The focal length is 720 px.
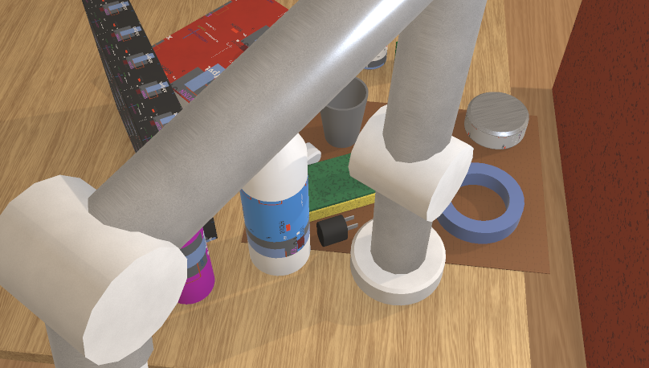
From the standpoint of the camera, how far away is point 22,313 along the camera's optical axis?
2.777 feet

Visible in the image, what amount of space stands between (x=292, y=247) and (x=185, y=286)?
0.13 metres

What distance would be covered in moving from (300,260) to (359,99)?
248 mm

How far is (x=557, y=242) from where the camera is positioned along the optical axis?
5.336 feet

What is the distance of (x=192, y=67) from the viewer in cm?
105.3

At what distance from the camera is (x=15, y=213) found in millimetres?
445

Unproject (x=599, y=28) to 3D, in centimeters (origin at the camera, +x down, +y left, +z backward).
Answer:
(-33.2, -58.8, -154.1)

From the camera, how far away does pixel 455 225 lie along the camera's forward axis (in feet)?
2.93

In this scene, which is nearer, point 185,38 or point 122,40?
point 122,40

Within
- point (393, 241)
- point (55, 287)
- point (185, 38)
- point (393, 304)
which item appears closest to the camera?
point (55, 287)

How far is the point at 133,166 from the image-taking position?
45.7cm

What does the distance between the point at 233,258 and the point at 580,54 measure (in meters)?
1.13

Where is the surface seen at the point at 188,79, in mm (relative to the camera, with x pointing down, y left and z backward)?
(-150, 196, -1037)

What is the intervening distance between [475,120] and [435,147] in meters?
0.34

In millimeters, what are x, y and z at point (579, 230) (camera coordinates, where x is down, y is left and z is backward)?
(100, -555, -1568)

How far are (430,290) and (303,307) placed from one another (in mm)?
151

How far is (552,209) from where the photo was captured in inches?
66.26

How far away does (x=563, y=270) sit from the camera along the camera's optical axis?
1.58 meters

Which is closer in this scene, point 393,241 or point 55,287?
point 55,287

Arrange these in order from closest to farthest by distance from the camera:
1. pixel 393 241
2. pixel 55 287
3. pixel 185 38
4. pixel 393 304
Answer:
pixel 55 287
pixel 393 241
pixel 393 304
pixel 185 38

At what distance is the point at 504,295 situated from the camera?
85.9 cm

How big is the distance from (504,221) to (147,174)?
558 mm
